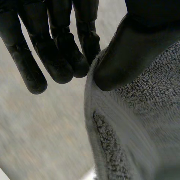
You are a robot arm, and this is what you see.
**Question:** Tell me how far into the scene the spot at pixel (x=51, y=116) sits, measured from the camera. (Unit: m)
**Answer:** 0.596 meters

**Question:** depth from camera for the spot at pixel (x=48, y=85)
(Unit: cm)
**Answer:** 60.9 centimeters

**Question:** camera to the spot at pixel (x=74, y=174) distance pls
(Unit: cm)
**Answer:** 58.6 centimeters

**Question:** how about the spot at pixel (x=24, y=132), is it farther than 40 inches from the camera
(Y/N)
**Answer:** N

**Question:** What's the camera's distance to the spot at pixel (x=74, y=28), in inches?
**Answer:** 26.4 inches

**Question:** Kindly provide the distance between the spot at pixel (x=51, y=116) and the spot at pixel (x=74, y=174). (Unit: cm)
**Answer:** 25.2 centimeters

